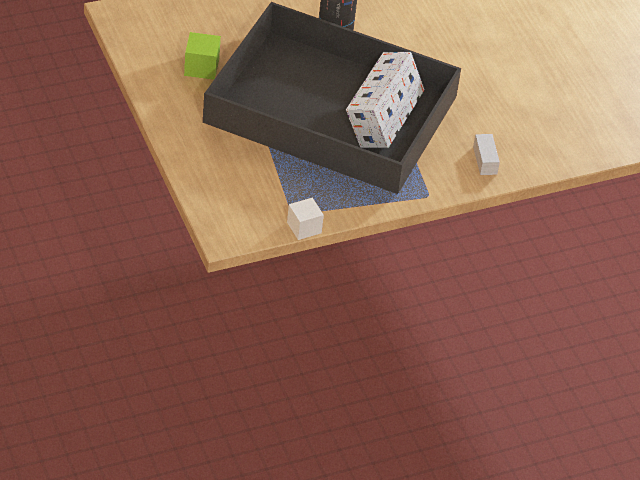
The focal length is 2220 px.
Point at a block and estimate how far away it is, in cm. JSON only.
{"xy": [202, 55], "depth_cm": 423.4}
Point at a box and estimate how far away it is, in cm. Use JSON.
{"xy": [385, 100], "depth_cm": 412.9}
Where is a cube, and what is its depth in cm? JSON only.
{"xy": [305, 218], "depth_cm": 397.3}
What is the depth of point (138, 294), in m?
5.045
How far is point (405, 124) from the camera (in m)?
4.227
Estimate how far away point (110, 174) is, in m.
5.302
